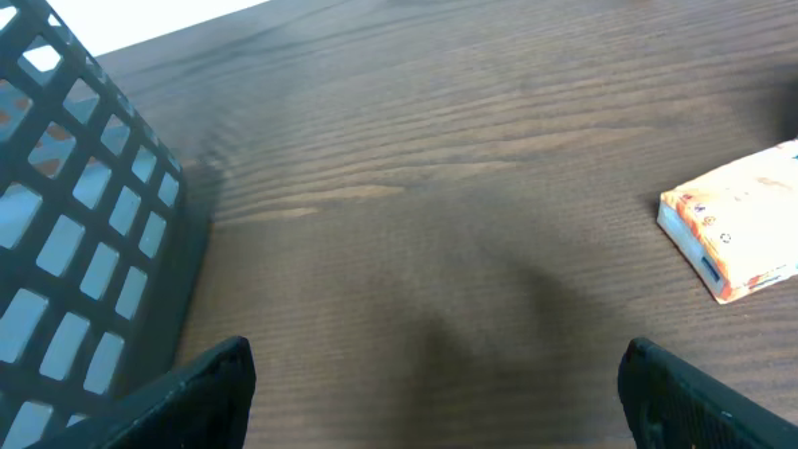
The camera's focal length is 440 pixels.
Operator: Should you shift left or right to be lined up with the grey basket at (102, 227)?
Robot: Left
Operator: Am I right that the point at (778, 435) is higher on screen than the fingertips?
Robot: No
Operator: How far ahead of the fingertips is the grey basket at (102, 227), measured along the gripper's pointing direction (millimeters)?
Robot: 113 mm
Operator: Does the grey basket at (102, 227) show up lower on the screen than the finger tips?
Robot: No
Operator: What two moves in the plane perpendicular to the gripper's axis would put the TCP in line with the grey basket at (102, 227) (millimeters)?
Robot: 160 mm to the left and 29 mm down
